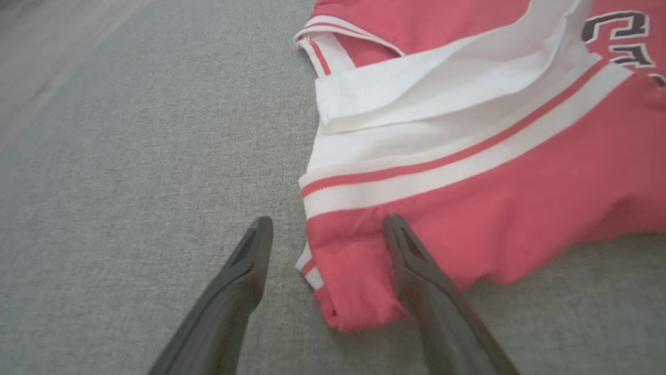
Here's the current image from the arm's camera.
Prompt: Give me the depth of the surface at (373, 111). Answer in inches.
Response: around 4.9 in

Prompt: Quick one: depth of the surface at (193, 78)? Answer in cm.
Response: around 18.6 cm

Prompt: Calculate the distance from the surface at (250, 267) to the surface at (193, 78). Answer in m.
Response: around 0.157 m

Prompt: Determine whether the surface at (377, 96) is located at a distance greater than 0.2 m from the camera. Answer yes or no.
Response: no

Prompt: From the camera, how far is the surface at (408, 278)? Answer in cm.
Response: around 8.0 cm

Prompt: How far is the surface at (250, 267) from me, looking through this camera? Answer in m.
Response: around 0.078 m

